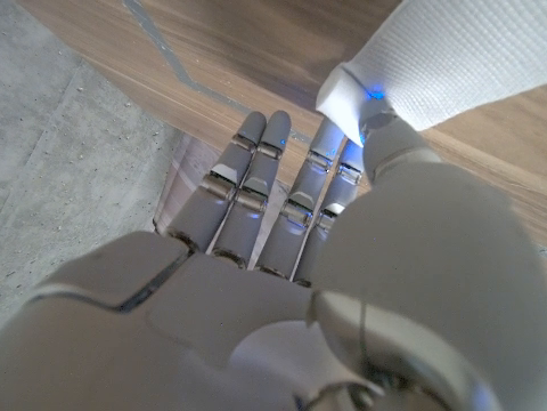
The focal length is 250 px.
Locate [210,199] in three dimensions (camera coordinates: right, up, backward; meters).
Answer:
(-0.026, 0.002, -0.105)

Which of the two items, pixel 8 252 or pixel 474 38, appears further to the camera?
pixel 8 252

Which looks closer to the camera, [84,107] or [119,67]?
[119,67]

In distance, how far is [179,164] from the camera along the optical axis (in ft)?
1.735

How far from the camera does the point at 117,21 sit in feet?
0.670

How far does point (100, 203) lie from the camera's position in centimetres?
52.1

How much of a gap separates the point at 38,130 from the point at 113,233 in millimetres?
273

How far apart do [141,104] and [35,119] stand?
15.3 cm

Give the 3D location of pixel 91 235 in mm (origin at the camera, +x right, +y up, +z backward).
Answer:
(-371, -58, -532)

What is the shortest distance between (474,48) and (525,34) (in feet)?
0.043

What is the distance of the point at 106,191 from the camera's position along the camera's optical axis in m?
0.520

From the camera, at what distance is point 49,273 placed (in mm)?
477

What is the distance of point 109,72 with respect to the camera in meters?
0.366

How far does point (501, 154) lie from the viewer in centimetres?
12.2

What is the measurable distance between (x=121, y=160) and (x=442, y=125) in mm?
558

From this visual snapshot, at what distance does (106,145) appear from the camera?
475mm

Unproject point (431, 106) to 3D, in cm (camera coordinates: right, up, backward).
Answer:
(7.3, 4.2, -11.6)

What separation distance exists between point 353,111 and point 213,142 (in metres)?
0.373

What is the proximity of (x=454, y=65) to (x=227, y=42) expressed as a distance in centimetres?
12.1

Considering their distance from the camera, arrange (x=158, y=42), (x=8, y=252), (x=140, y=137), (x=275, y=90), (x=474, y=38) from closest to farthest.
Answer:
1. (x=474, y=38)
2. (x=275, y=90)
3. (x=158, y=42)
4. (x=8, y=252)
5. (x=140, y=137)

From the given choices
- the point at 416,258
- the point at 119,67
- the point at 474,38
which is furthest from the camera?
the point at 119,67

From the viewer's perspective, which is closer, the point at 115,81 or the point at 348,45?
the point at 348,45

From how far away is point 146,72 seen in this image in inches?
11.21
